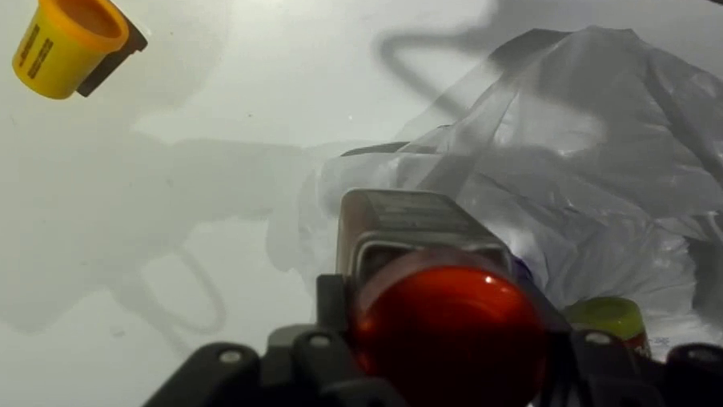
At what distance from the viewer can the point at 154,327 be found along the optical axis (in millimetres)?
430

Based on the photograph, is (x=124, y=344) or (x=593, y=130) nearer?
(x=593, y=130)

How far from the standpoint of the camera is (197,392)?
0.102m

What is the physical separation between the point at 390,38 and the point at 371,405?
0.286m

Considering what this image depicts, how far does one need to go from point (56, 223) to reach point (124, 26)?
15.3cm

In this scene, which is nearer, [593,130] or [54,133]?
[593,130]

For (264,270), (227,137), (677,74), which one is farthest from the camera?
(264,270)

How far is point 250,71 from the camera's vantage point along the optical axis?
360 mm

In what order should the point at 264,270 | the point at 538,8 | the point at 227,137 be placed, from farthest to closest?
the point at 264,270, the point at 227,137, the point at 538,8

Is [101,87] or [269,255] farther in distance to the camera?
[269,255]

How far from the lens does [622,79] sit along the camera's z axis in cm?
32.4

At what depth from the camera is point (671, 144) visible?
1.075 ft

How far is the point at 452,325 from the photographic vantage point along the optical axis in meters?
0.133

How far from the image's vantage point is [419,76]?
0.357 m

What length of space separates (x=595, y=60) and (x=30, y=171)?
36.1cm

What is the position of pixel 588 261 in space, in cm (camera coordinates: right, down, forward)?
(14.3, 3.7, 38.5)

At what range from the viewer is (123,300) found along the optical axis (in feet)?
1.387

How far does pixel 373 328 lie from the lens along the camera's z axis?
132mm

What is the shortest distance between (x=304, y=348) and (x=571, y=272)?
1.006 feet

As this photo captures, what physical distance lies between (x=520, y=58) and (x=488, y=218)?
9.6cm

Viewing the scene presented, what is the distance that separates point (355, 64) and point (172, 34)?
112mm

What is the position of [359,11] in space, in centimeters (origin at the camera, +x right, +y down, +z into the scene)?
(-0.2, -11.1, 34.6)

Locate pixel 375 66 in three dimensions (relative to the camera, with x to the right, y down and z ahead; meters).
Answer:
(0.008, -0.081, 0.356)
